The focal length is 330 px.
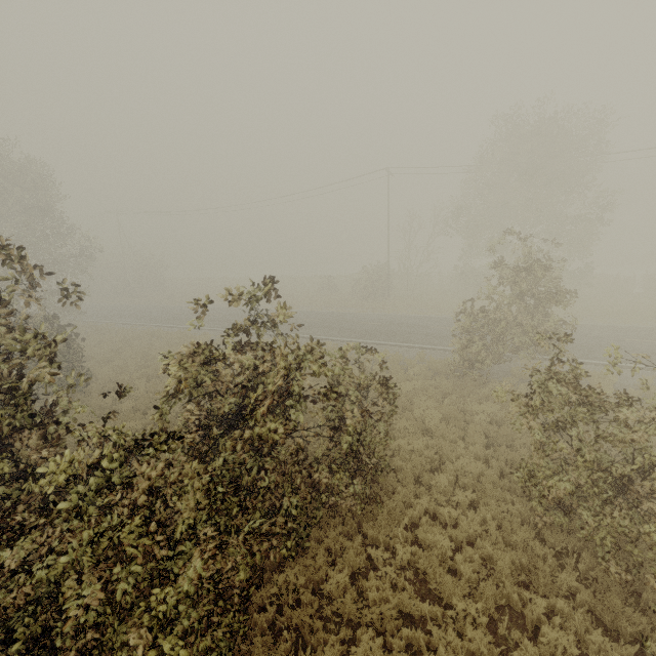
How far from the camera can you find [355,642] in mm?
5602

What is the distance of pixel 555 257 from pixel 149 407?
2660 cm

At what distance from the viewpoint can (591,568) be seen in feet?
20.8

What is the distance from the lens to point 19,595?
11.8 feet

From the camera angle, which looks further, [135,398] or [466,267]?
[466,267]

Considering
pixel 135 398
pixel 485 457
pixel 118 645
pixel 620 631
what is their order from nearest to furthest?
pixel 118 645 < pixel 620 631 < pixel 485 457 < pixel 135 398

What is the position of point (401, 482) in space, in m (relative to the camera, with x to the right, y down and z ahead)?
(2.01, 4.22, 8.98)

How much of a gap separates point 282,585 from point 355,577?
152 cm

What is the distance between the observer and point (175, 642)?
302 centimetres

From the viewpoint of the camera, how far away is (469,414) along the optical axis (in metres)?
12.2

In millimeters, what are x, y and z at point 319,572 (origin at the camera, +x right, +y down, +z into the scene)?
(-174, 4894, 6566)

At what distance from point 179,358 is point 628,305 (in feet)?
103

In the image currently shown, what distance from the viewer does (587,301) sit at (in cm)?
2564

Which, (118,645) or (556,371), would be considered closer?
(118,645)

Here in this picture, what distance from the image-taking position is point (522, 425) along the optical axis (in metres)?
6.88

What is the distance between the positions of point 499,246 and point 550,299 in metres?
15.8

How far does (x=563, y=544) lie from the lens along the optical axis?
6348 mm

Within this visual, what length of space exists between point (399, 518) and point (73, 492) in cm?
682

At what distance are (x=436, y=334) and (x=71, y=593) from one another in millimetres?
19535

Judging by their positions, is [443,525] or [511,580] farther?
[443,525]

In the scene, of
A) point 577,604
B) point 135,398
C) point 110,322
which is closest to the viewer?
point 577,604

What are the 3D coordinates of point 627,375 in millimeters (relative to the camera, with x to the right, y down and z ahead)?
(12775, 2031, 13977)
